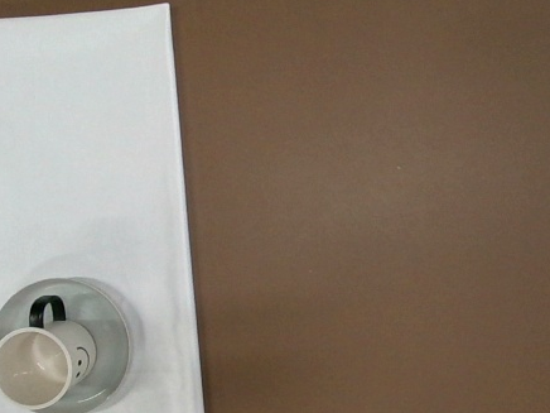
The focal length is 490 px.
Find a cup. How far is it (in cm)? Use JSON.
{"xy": [40, 360], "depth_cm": 65.0}
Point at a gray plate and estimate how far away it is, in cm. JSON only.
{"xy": [88, 307], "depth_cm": 64.5}
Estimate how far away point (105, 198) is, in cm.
64.8
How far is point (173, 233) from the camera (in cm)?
64.9
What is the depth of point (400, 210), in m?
0.648
